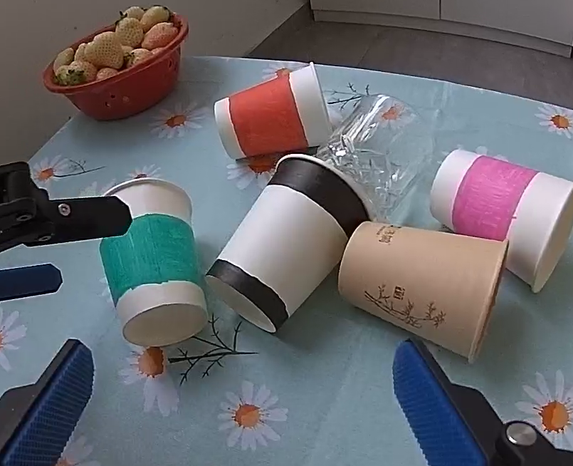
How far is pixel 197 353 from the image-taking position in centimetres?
26.8

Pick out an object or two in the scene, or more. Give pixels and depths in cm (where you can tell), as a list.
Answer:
- clear glass [377,154]
- orange-banded cup [270,119]: 34.5 cm
- teal-banded cup [156,268]: 24.5 cm
- tan cup [423,286]: 21.7 cm
- black-banded cup [288,244]: 24.5 cm
- pink-banded cup [502,208]: 24.1 cm

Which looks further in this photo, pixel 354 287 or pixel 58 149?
pixel 58 149

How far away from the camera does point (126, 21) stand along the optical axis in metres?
0.45

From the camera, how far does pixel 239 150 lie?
367 mm

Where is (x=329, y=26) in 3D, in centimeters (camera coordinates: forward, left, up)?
(157.9, -18.6, 80.5)

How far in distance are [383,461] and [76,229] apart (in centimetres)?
19.2

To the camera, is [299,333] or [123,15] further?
[123,15]

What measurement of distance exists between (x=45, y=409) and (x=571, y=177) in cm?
39.6

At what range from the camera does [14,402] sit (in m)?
0.07

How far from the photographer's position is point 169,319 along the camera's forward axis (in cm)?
24.6

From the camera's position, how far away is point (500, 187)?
24.5 cm

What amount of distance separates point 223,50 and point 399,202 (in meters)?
1.09

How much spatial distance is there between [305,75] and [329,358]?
0.22 m

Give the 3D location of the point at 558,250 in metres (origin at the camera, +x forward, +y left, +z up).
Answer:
(0.254, -0.184, -0.012)

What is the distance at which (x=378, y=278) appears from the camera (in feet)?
0.77

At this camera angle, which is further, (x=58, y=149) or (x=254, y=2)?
(x=254, y=2)

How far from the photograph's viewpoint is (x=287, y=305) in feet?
0.80
